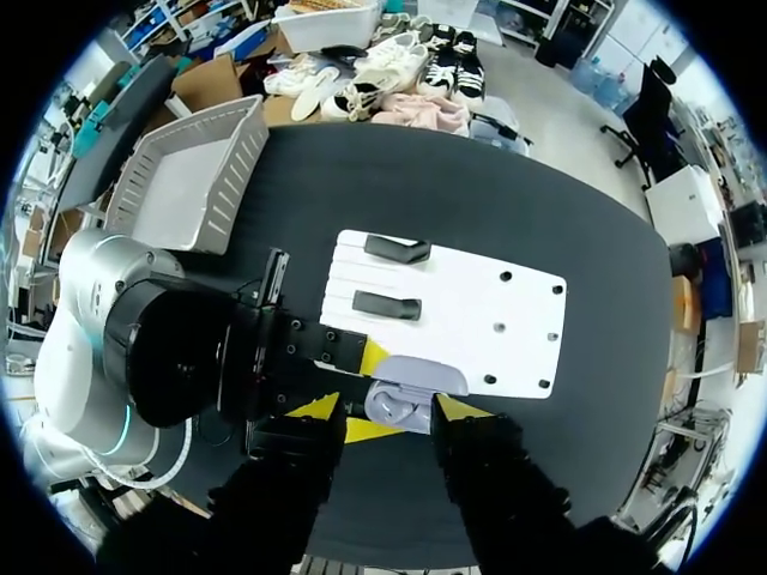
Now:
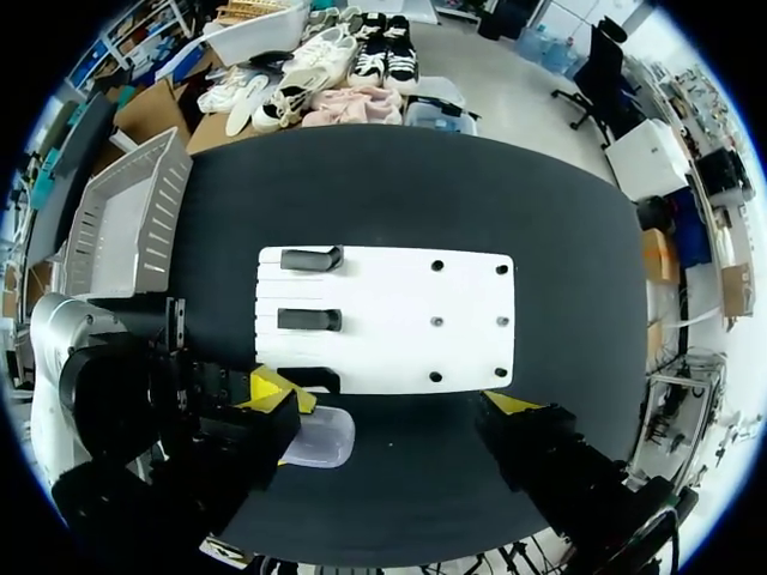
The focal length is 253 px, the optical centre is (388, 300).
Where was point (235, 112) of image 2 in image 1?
[303, 98]
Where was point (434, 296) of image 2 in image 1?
[499, 303]
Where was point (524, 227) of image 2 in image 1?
[578, 254]
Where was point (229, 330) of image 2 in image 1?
[292, 304]
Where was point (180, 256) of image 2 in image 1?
[244, 224]
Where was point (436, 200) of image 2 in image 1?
[508, 216]
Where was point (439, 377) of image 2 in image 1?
[493, 380]
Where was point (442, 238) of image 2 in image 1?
[507, 252]
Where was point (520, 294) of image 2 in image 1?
[569, 315]
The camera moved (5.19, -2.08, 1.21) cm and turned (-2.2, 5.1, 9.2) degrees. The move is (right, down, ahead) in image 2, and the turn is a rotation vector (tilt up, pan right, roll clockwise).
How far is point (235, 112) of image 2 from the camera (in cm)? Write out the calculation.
Match in image 1: (303, 98)
Lens distortion: too large to triangulate
Depth: about 49.5 cm
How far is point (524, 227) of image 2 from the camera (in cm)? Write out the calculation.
Match in image 1: (578, 254)
Lens distortion: too large to triangulate
Depth: about 29.5 cm
